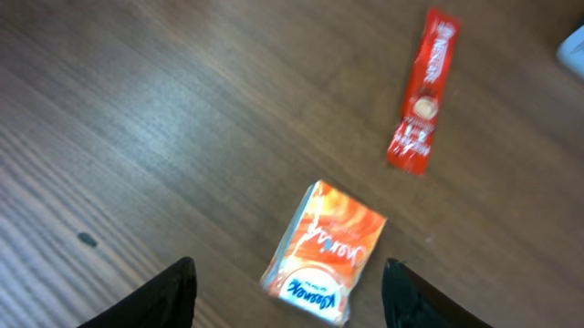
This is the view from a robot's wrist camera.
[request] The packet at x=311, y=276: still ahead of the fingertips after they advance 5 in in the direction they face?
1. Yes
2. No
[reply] 2
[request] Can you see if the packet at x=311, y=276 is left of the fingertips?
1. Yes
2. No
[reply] 2
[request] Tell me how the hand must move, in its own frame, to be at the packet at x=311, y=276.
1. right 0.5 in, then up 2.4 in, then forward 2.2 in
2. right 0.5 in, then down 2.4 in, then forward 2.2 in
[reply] 2
